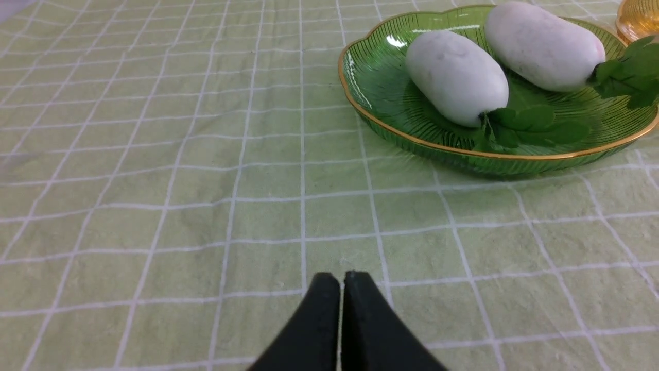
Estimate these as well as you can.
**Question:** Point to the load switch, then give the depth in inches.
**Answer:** Can't see any load switch

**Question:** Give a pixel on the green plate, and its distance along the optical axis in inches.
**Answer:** <370, 78>, 16.2 in

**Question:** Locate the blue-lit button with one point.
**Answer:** No blue-lit button in view

